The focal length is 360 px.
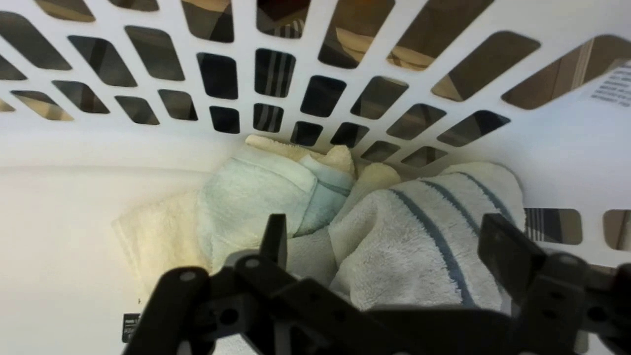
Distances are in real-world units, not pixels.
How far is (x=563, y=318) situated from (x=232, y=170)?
252 millimetres

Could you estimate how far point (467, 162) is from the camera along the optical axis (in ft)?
0.89

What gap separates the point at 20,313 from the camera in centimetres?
30.7

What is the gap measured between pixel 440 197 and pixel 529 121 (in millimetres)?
66

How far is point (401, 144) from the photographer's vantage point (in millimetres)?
283

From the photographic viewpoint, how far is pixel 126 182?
32.0cm

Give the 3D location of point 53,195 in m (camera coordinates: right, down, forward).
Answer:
(-0.227, 0.014, 0.311)

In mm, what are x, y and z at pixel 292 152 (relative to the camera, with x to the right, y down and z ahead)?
(-21, -22, 303)

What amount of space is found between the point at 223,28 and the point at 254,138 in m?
0.13

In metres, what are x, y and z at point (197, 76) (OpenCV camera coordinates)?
(-0.076, -0.065, 0.228)

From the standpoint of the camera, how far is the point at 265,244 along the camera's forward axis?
0.421 feet

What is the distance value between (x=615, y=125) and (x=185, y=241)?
30.5 cm

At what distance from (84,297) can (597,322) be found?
357mm

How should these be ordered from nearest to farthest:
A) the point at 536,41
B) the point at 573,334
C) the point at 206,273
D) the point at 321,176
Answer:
1. the point at 573,334
2. the point at 206,273
3. the point at 536,41
4. the point at 321,176

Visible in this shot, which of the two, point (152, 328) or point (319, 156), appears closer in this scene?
point (152, 328)

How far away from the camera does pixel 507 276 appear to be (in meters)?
0.14

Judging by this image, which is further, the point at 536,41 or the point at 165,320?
the point at 536,41

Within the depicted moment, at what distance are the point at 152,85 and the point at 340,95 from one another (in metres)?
0.13

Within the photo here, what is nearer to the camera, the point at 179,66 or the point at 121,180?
the point at 179,66

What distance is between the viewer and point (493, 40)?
0.17 metres

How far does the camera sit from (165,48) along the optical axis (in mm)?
207

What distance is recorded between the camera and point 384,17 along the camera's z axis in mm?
165

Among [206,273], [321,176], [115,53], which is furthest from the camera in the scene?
[321,176]
